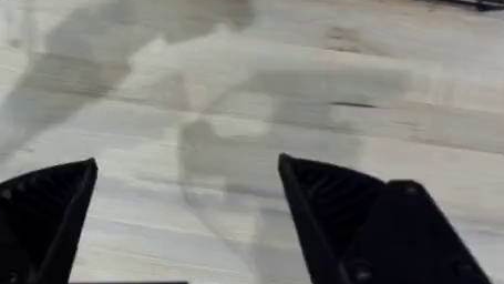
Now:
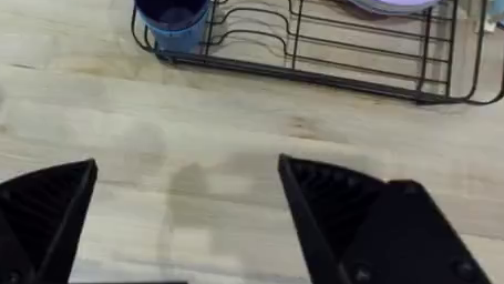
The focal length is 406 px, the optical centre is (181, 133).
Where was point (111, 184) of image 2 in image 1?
[128, 102]
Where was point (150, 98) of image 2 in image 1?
[171, 7]
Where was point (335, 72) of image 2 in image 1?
out of view
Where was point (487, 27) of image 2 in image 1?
out of view
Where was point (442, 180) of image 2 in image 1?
[497, 98]
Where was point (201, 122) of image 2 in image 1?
[227, 34]
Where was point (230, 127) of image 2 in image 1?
[260, 39]
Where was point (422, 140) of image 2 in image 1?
[479, 52]
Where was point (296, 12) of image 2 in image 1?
out of view
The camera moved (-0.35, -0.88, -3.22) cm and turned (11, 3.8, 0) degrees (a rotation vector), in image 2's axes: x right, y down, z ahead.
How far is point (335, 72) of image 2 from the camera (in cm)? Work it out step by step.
In image 1: out of view, so can't triangulate
Depth ≈ 51.8 cm
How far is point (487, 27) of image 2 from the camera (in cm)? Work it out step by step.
In image 1: out of view, so can't triangulate
Depth ≈ 51.2 cm
